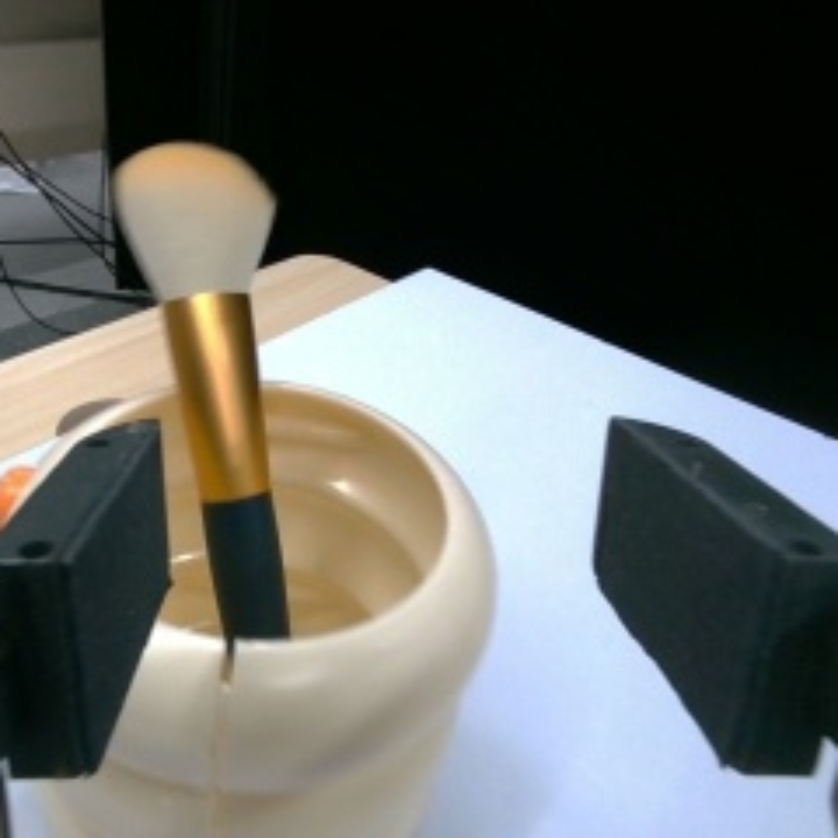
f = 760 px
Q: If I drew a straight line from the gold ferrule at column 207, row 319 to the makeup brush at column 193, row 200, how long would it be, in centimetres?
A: The distance is about 2.7 cm.
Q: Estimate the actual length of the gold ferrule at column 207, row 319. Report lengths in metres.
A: Around 0.046 m long.
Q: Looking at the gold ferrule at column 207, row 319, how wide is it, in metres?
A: 0.016 m, roughly.
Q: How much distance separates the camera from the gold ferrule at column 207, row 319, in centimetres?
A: 16.8 cm.
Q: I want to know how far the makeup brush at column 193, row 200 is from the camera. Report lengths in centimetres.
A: Roughly 16.9 cm from the viewpoint.
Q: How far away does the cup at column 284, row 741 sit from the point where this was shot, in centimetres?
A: Depth: 12.7 cm.
